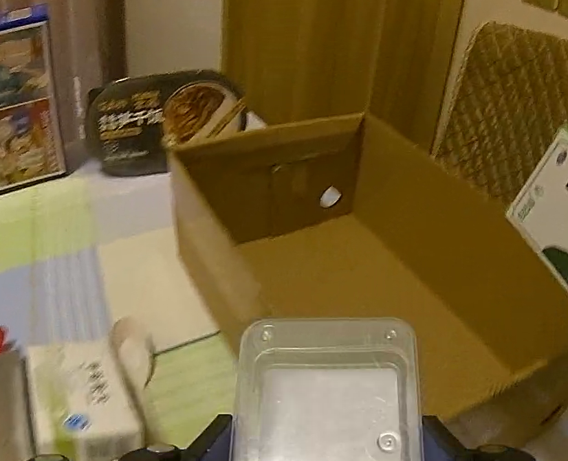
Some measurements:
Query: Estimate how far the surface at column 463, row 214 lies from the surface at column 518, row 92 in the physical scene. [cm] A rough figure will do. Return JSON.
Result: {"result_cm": 51}
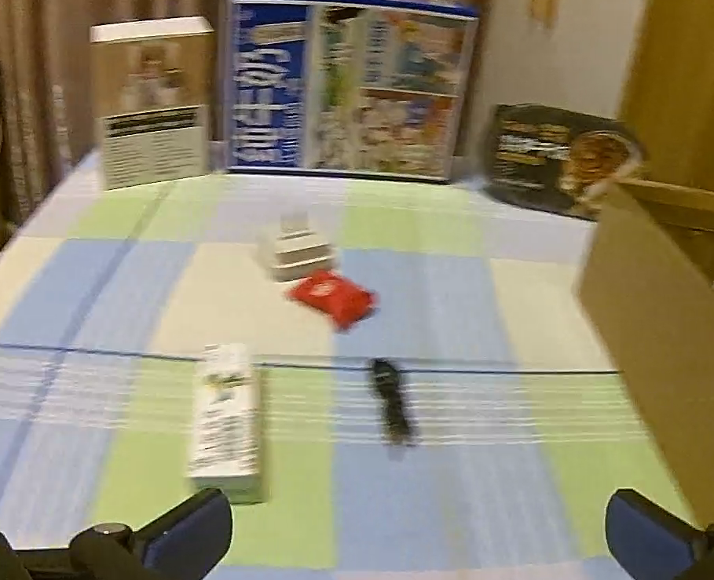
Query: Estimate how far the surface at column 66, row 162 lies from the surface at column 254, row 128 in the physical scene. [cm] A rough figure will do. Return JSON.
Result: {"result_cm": 116}
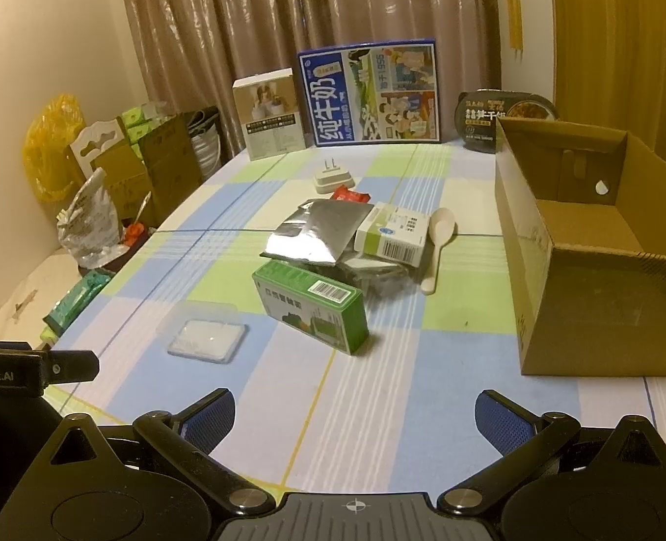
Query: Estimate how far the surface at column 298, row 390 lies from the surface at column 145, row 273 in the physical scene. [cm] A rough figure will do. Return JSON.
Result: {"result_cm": 34}
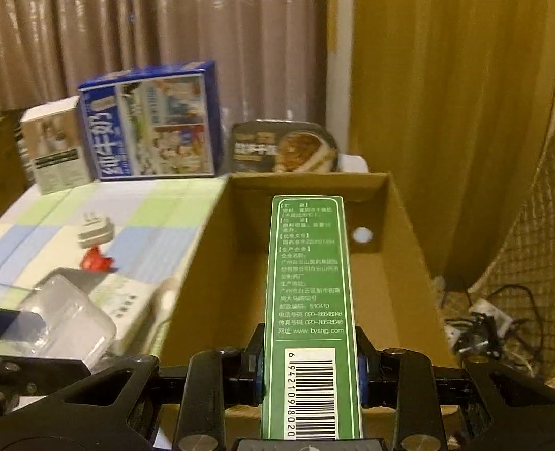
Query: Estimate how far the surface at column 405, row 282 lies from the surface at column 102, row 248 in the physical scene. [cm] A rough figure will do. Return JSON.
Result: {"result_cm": 47}
